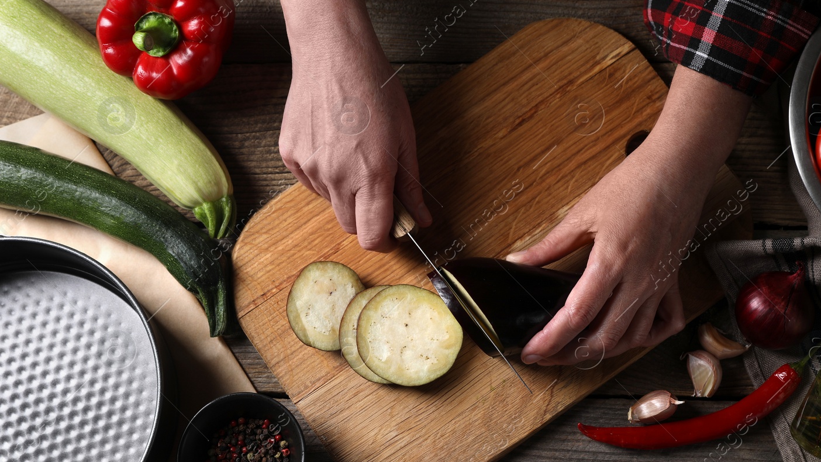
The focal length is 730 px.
Operator: Let me know the depth of the kitchen knife.
[A] 12 centimetres [B] 29 centimetres [C] 45 centimetres [D] 19 centimetres
Robot: C
Operator: How far is the shirt cuff near 724,26 from where the picture was taken?
[A] 43 centimetres [B] 79 centimetres
Robot: A
Operator: how about the eggplant near 503,300, is it farther than 30 centimetres from the camera
[A] Yes [B] No
Robot: A
Operator: How far away from the viewer does the black bowl sit?
[A] 45 centimetres [B] 15 centimetres [C] 26 centimetres [D] 8 centimetres
Robot: A
